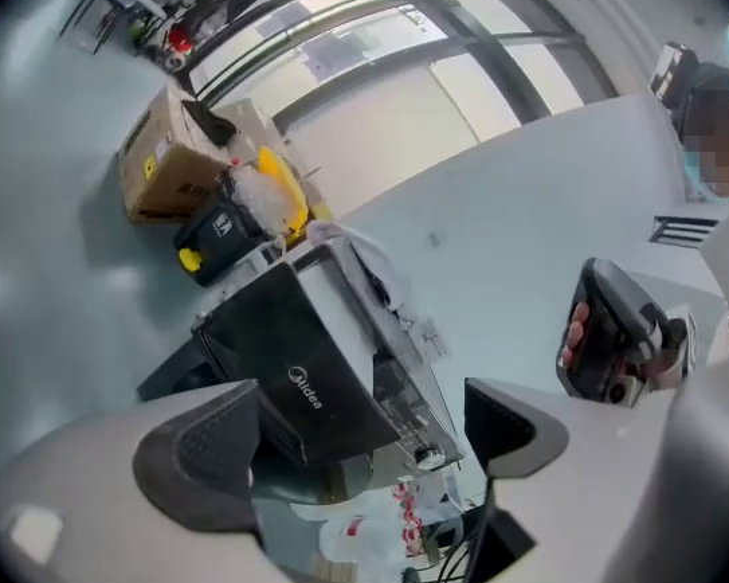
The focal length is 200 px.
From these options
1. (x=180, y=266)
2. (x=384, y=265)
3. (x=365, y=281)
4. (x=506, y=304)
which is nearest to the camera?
(x=365, y=281)

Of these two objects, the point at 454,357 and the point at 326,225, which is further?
the point at 454,357

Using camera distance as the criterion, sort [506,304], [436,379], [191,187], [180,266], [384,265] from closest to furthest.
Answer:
[384,265] < [191,187] < [180,266] < [506,304] < [436,379]

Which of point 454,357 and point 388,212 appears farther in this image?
point 454,357

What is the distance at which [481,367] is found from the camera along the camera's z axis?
122.0cm

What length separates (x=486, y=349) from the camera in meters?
1.185

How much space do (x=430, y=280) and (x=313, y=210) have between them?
3.045 feet

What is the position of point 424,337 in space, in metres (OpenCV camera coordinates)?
(0.173, 0.134, 0.563)

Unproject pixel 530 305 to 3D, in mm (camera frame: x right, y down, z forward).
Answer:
(1077, 97, 1100)

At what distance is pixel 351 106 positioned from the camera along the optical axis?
1106mm

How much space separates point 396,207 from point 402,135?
0.648 m

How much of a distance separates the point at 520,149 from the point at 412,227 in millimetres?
838

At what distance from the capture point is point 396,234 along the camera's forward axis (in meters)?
1.041

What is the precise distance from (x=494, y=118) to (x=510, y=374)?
1.902 meters

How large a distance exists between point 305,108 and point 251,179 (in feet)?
3.077

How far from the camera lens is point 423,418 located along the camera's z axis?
0.315 meters

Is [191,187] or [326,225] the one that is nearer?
[326,225]

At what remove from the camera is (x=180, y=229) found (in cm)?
75.2

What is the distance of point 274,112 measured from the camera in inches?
43.27

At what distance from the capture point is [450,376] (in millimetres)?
1241

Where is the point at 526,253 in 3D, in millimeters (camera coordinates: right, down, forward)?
(979, -226, 1021)

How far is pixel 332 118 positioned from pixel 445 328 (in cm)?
158.1

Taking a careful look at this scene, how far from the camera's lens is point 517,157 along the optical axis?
0.879 m
